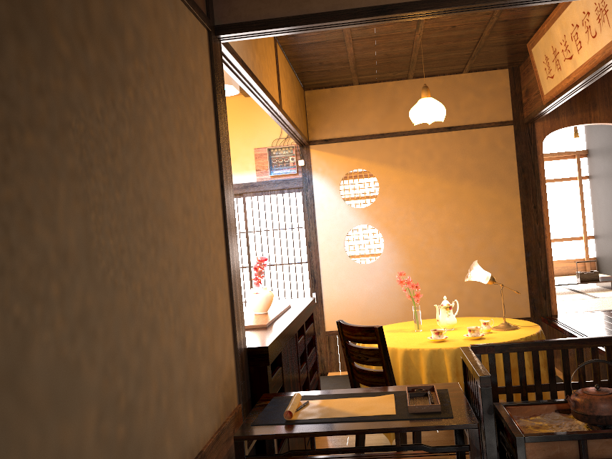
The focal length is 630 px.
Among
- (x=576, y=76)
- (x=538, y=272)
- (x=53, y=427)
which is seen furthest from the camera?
(x=538, y=272)

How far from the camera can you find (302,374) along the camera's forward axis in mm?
4208

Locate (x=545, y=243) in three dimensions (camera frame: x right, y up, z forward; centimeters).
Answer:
(248, -14, 652)

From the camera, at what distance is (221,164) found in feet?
9.40

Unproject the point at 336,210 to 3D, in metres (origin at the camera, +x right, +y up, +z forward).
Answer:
(0.33, 0.20, 6.78)

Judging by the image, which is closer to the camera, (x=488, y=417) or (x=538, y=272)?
(x=488, y=417)

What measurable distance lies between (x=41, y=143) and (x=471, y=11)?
2179 mm

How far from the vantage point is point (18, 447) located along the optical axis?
1.18 m

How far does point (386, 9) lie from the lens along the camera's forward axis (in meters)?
2.85

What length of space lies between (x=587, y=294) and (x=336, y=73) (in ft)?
14.3

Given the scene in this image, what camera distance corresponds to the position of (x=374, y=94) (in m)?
6.73

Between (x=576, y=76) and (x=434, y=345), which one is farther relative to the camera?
(x=576, y=76)

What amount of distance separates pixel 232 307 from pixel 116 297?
1225mm

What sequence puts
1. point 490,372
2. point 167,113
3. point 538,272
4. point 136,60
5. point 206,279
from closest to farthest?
1. point 136,60
2. point 167,113
3. point 206,279
4. point 490,372
5. point 538,272

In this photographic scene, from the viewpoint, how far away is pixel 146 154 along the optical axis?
1971 mm

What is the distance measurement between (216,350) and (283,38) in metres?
3.14

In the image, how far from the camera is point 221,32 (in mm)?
2941

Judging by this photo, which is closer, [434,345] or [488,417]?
[488,417]

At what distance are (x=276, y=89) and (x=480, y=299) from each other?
327 centimetres

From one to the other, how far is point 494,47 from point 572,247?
33.1 ft

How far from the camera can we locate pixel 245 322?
3805 mm

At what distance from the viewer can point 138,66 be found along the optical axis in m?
1.96

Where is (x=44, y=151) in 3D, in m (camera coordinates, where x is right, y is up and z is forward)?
(-0.56, 0.17, 1.36)
